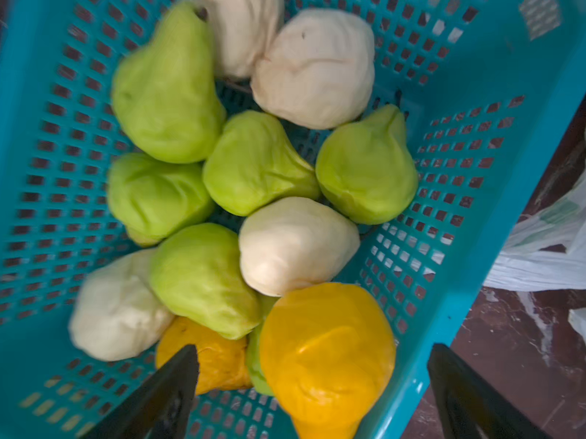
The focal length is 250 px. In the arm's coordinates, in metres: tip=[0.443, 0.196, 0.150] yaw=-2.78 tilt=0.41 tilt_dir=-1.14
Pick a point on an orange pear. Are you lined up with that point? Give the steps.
Orange pear: pixel (325, 342)
Where the gripper would land: (315, 340)
Offset right in the picture ≈ 0.005 m
Offset up in the picture ≈ -0.002 m
Picture right, in the arm's axes = (cos(yaw), sin(yaw)) = (cos(-2.78), sin(-2.78)) = (-0.935, -0.354)
Picture up, in the arm's axes = (-sin(yaw), cos(yaw)) = (0.354, -0.935)
Move = offset right × picture right + offset up × picture up = 0.005 × (-0.935, -0.354) + (-0.002) × (0.354, -0.935) = (-0.005, 0.000) m
New position = tip + move = (0.443, 0.196) + (-0.005, 0.000) = (0.438, 0.196) m
Length of the move = √((-0.005)² + 0.000²) = 0.005 m
Lined up (within 0.02 m)? 0.005 < 0.02, so yes
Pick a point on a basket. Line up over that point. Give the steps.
Basket: pixel (519, 191)
Where the gripper would land: (315, 340)
Offset right in the picture ≈ 0.091 m
Offset up in the picture ≈ 0.061 m
Picture right, in the arm's axes = (cos(yaw), sin(yaw)) = (cos(-2.78), sin(-2.78)) = (-0.935, -0.354)
Picture up, in the arm's axes = (-sin(yaw), cos(yaw)) = (0.354, -0.935)
Move = offset right × picture right + offset up × picture up = 0.091 × (-0.935, -0.354) + 0.061 × (0.354, -0.935) = (-0.063, -0.089) m
New position = tip + move = (0.443, 0.196) + (-0.063, -0.089) = (0.380, 0.107) m
Length of the move = √((-0.063)² + (-0.089)²) = 0.109 m
Lined up before moving (within 0.02 m)? 0.109 ≥ 0.02, so no
